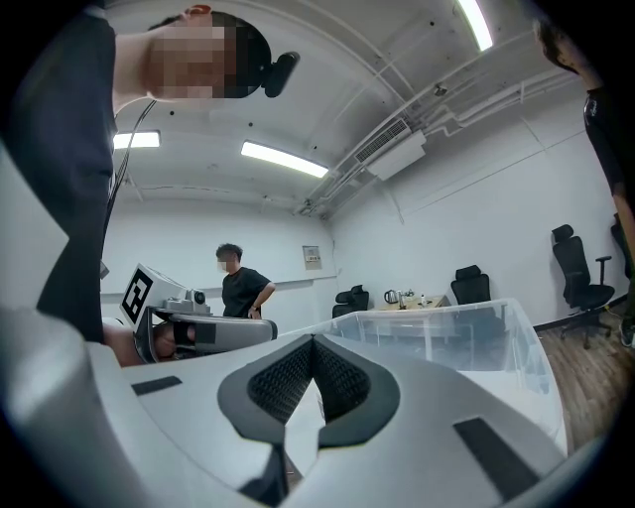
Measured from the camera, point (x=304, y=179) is 2.70 metres away.
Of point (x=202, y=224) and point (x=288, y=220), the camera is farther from point (x=288, y=220).
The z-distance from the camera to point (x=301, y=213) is 3.33 metres.
